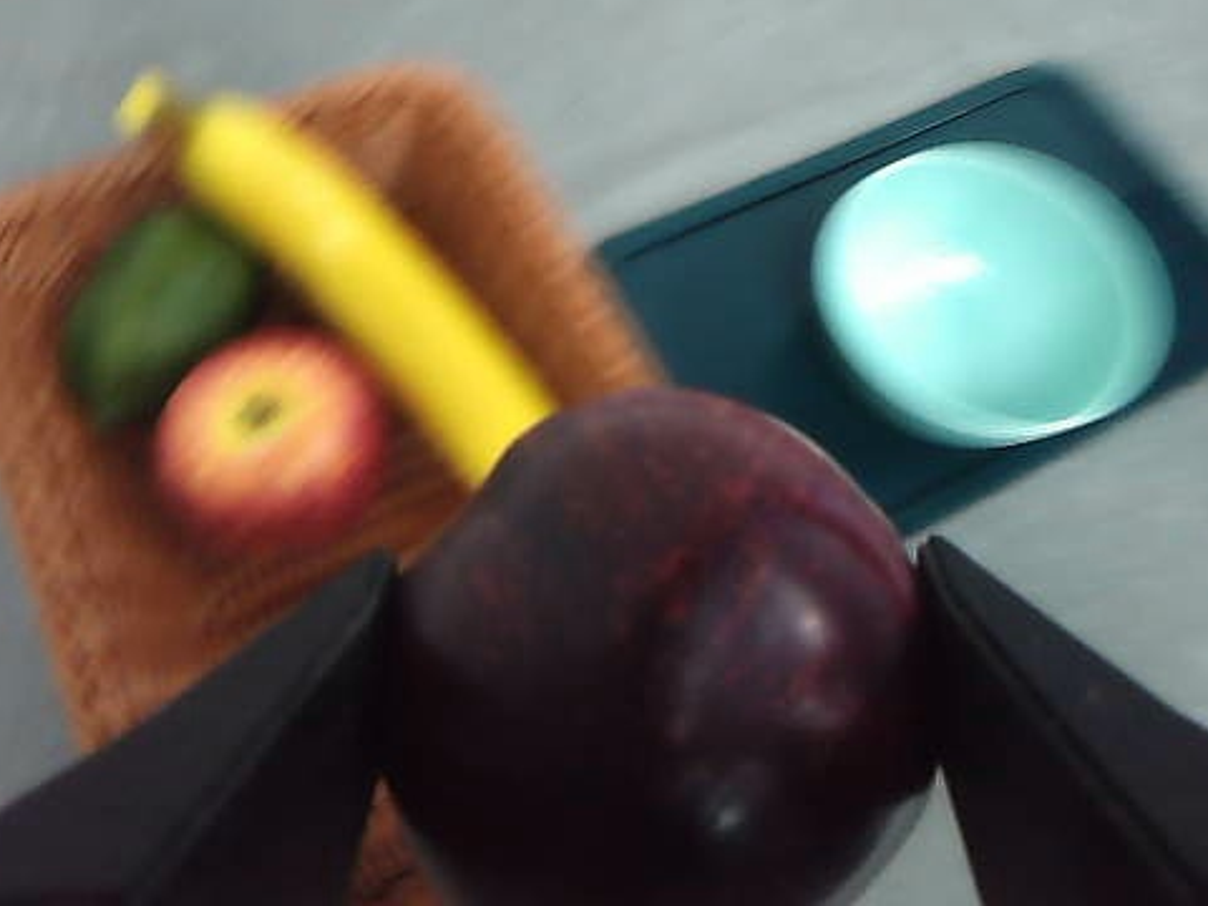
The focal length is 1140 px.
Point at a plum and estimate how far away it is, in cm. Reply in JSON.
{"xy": [660, 668], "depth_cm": 9.8}
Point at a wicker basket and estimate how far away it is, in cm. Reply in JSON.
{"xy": [81, 577], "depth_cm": 34.6}
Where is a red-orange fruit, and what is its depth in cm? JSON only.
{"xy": [268, 434], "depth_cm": 35.0}
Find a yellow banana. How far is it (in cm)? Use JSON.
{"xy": [356, 280], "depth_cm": 39.7}
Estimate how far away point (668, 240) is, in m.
0.486
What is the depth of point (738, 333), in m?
0.471
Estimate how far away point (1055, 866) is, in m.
0.085
